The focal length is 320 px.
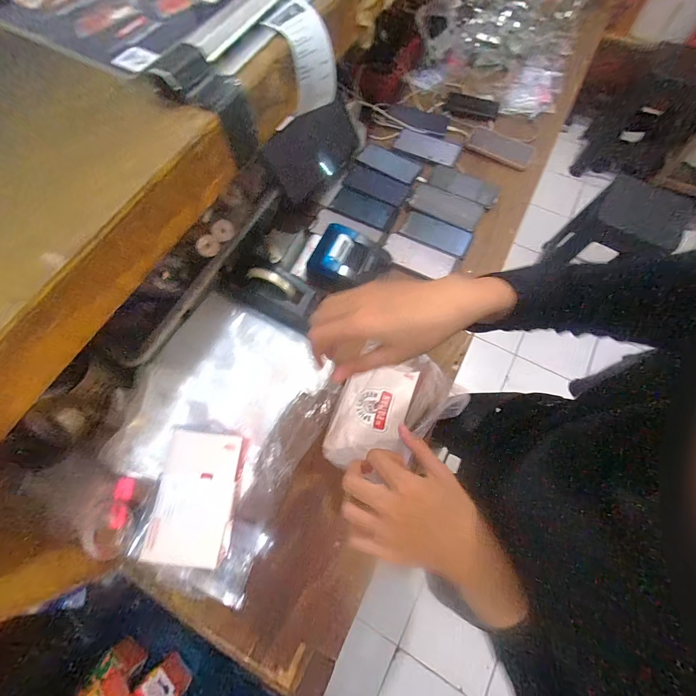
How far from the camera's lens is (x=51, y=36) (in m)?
0.358

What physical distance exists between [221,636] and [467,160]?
44.45 inches

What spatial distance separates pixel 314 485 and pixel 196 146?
517 millimetres

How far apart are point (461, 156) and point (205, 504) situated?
991mm

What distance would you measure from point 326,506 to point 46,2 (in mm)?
807

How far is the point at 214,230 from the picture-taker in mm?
620

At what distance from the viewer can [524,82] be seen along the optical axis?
1.003 metres

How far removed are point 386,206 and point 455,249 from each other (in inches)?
8.12

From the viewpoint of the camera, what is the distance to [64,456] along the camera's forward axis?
0.530 metres

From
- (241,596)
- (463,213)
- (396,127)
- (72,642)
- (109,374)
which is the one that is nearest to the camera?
(241,596)

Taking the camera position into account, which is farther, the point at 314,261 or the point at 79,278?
the point at 314,261

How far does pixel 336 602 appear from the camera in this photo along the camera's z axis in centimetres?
52.1

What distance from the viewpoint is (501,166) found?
85.3cm

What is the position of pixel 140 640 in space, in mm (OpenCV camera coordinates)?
(-682, 959, 1060)

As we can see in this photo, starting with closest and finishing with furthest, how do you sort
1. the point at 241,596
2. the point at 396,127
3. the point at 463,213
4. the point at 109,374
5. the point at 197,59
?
the point at 197,59 → the point at 241,596 → the point at 109,374 → the point at 463,213 → the point at 396,127

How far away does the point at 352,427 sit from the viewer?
538mm

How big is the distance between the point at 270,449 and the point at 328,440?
0.397 feet

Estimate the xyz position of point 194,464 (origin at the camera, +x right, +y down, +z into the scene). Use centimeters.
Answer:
(-24.1, 18.2, 49.8)

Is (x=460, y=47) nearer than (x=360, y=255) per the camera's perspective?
No

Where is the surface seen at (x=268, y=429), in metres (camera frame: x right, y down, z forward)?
(-0.148, 0.152, 0.592)

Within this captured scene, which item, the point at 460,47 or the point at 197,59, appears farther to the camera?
the point at 460,47

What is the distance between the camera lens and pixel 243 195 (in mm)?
643

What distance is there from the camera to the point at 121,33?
365 mm
